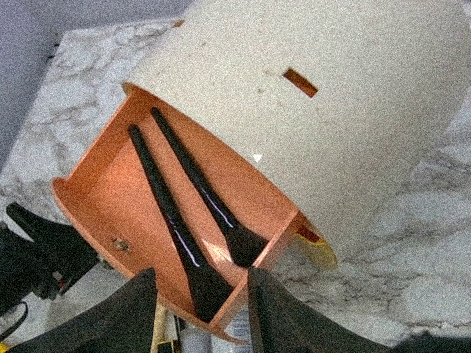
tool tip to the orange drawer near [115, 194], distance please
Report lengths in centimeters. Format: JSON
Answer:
{"answer_cm": 20.8}
